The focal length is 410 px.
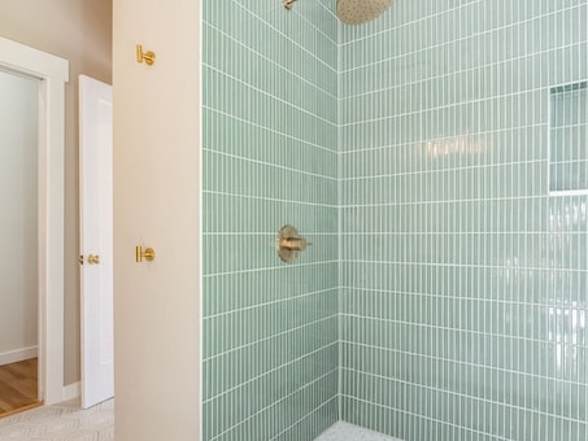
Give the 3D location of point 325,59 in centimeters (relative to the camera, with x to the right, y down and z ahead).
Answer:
(14, -76, 200)

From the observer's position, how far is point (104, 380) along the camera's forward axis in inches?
92.7

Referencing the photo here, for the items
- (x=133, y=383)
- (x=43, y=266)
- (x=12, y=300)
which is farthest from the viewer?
(x=12, y=300)

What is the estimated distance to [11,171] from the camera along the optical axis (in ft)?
10.6

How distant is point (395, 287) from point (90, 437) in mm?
1650

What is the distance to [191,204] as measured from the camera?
132cm

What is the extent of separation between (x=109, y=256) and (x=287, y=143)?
1389 millimetres

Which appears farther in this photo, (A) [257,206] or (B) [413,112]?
(B) [413,112]

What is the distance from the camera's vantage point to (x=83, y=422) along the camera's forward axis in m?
2.07

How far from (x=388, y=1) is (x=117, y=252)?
52.5 inches

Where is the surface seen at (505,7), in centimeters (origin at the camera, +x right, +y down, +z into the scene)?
(81, -82, 167)

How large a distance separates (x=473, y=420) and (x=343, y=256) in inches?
35.6

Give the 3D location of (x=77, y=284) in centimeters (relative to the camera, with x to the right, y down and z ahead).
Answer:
(-133, 40, 244)

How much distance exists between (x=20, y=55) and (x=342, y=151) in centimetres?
179

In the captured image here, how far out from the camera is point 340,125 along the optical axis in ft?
6.81

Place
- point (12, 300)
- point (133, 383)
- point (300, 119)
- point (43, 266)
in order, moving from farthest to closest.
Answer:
point (12, 300) → point (43, 266) → point (300, 119) → point (133, 383)

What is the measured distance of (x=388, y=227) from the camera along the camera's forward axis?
1.90m

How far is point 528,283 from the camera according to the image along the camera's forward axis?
5.21 feet

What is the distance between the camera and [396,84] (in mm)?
1904

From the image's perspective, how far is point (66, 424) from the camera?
2.03 m

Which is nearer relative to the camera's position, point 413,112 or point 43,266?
point 413,112

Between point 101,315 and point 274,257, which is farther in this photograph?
point 101,315

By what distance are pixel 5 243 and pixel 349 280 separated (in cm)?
281
